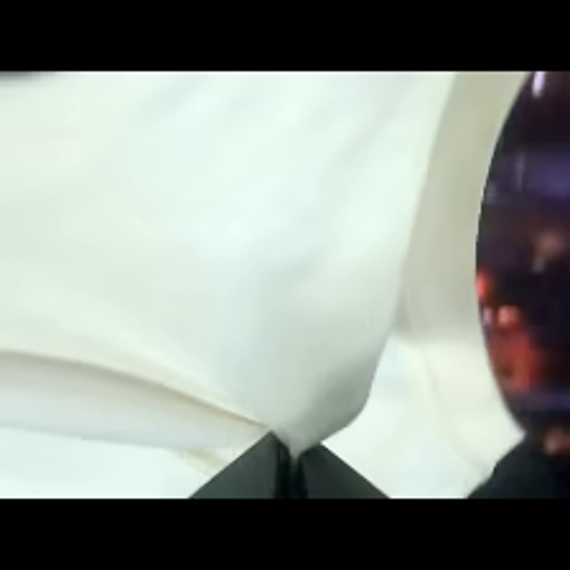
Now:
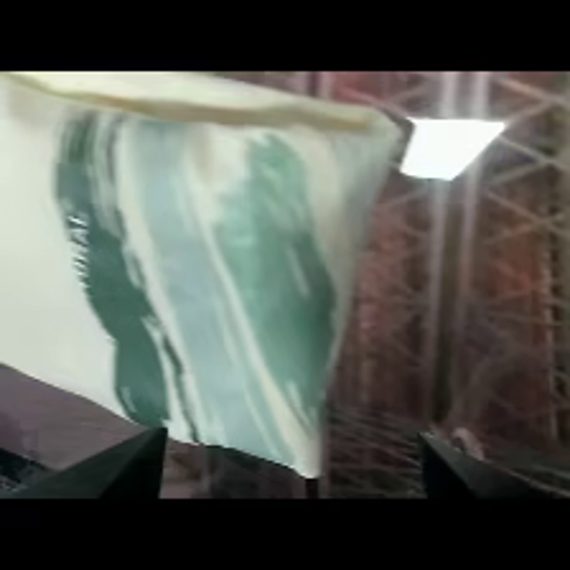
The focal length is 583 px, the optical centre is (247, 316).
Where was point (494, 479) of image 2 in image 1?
on the gripper
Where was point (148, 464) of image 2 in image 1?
on the gripper
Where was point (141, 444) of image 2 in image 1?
on the gripper
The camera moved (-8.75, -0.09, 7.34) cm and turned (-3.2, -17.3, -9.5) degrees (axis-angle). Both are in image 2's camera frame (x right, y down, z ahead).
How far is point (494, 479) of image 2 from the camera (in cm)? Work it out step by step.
Match in image 1: it moves with the camera, so can't triangulate
Depth by eye ≈ 12.5 cm
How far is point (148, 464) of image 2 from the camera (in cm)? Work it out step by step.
Match in image 1: it moves with the camera, so can't triangulate
Depth by eye ≈ 14.9 cm
